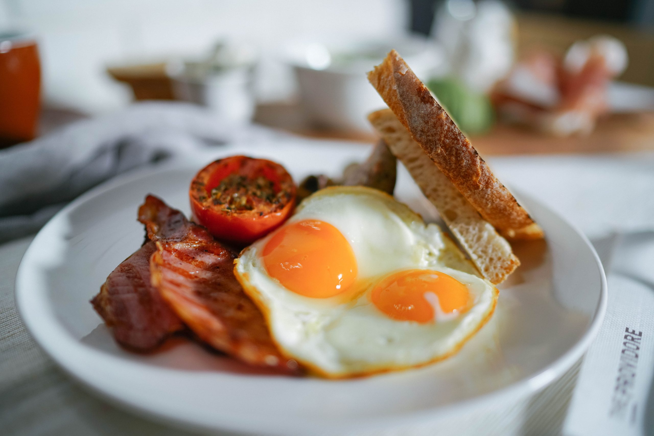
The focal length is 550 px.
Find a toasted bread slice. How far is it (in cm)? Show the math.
Position in the image: (449, 148)
Edges: (380, 64), (525, 238)
Size in the image = √((525 - 380)² + (238 - 64)²) = 226 px
Physical size ≈ 11.3 cm
Depth = focal length · physical size / size in the image = 550 · 11.3 / 226 = 27.5 cm
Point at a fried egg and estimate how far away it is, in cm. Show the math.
Position in the image: (364, 286)
Edges: (237, 263), (494, 308)
Size in the image = √((494 - 237)² + (308 - 263)²) = 261 px
Physical size ≈ 12.3 cm
Depth = focal length · physical size / size in the image = 550 · 12.3 / 261 = 25.9 cm
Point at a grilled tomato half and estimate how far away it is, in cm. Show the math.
Position in the image: (241, 197)
Edges: (191, 203), (295, 193)
Size in the image = √((295 - 191)² + (203 - 193)²) = 104 px
Physical size ≈ 5.7 cm
Depth = focal length · physical size / size in the image = 550 · 5.7 / 104 = 30.1 cm
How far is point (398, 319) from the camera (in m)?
0.239
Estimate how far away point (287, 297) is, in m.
0.252
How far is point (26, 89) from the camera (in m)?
0.367
